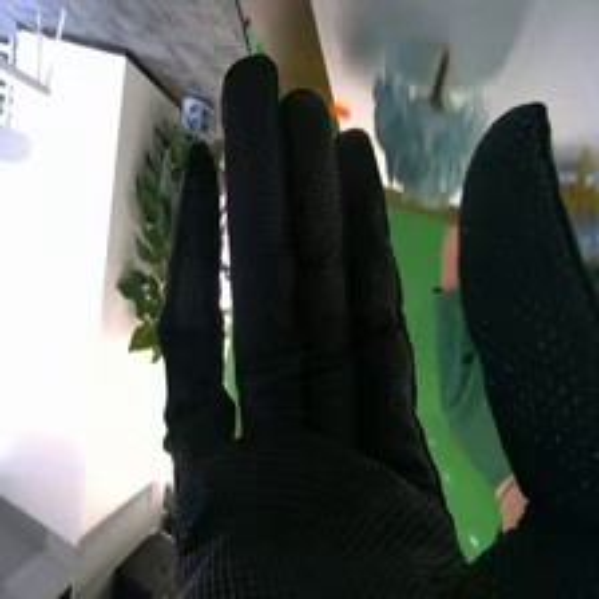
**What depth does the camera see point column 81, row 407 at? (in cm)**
Point column 81, row 407 sits about 228.6 centimetres away.

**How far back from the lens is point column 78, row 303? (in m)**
Its depth is about 2.292 metres.

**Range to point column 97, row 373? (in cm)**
Its depth is about 230.5 centimetres.

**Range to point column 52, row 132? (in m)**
Roughly 2.302 metres.

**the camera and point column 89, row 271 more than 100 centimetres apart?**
Yep.

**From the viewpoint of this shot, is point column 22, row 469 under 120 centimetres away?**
Nope.

